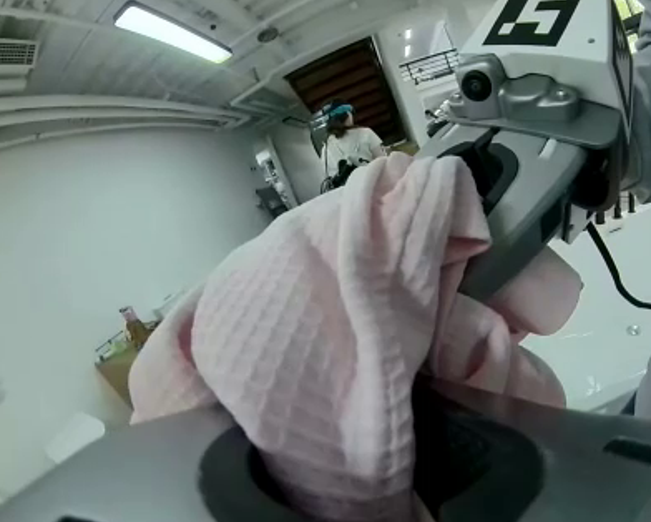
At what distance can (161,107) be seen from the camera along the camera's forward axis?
2193mm

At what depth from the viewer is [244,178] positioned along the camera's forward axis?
4027 mm

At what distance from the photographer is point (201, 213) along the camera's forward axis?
3.022 metres

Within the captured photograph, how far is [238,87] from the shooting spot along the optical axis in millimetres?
3037

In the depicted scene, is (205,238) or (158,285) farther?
(205,238)

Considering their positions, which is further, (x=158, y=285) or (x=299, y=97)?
(x=299, y=97)

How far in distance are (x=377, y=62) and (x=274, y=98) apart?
5.776ft

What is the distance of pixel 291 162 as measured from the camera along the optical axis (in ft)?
16.248

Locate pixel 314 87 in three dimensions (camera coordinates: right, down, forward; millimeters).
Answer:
(-233, -2620, 3361)

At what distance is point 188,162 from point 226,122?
1087mm

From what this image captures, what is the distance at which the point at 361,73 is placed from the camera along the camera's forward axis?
3.189 m

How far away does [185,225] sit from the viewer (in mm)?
2749

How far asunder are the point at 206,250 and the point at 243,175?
165.6cm

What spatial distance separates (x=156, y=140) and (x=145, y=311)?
6.355 ft

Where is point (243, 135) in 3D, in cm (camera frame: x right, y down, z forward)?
(-155.8, -228.0, 430.1)

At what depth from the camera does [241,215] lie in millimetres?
3744

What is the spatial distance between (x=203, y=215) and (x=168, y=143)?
0.989m

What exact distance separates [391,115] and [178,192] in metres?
3.584

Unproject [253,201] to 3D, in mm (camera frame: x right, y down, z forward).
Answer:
(-1211, -970, 4102)

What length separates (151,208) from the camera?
238.7 cm
